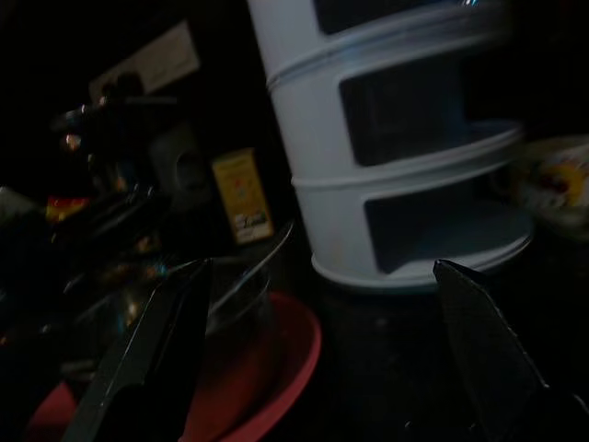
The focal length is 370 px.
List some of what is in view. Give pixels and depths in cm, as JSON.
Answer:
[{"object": "plate", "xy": [276, 359], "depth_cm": 26.2}]

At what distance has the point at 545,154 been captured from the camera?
364 mm

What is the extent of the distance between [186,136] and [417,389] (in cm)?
47.5

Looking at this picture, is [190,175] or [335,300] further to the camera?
[190,175]

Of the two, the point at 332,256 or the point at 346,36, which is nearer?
the point at 346,36

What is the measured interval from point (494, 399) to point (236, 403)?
7.34 inches

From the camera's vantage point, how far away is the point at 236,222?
0.61 meters

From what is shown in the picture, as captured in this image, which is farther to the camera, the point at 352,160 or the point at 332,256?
the point at 332,256

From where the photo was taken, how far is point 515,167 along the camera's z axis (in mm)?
390

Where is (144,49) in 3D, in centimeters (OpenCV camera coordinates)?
(-29.4, -33.3, 74.8)

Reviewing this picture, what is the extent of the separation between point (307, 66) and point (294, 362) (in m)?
0.23

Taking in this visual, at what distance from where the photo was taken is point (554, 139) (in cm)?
38.7

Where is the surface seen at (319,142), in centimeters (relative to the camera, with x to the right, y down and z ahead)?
(2.5, -6.4, 33.0)

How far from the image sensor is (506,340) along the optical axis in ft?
0.24

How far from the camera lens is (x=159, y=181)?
541 mm

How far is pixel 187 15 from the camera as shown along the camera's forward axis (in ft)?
2.19

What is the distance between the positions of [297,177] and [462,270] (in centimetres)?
30.1

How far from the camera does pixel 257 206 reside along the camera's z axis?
610 mm
